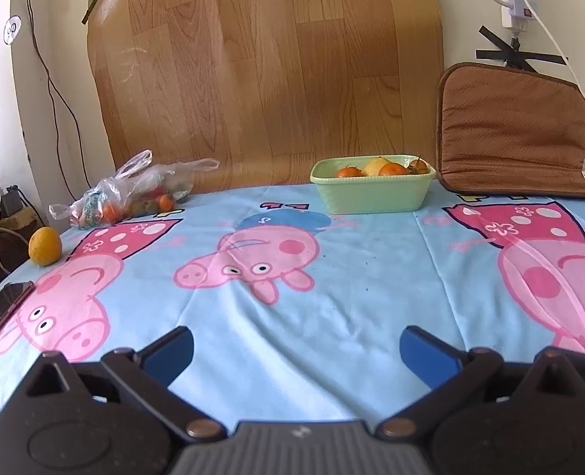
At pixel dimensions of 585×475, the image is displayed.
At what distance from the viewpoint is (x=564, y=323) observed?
7.65 inches

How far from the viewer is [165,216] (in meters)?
0.560

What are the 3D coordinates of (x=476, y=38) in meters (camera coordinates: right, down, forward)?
(0.349, -0.390, 0.479)

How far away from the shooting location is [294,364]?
218mm

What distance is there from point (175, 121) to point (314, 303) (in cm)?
56.6

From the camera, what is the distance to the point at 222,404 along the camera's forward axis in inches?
7.68

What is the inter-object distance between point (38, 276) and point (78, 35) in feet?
1.998

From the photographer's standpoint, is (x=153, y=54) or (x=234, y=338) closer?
(x=234, y=338)

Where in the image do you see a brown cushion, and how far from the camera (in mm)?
[514,130], 519 mm

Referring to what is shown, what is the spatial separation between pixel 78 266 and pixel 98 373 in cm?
42.0

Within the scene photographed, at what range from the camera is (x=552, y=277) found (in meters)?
0.244

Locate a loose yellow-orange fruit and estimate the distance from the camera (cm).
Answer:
(45, 245), 42.1 cm

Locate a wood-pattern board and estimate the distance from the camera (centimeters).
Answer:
(267, 59), 56.5 centimeters

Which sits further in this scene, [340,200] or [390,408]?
[340,200]

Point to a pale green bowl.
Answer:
[371,190]

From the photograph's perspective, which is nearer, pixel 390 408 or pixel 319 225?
pixel 390 408

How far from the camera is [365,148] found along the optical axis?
627 mm

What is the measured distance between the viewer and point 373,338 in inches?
9.03

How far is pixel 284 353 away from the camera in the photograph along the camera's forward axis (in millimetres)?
230

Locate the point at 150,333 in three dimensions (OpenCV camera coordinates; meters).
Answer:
(-0.127, 0.084, 0.267)

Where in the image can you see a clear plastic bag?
(134, 194)

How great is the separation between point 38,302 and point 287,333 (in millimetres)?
341
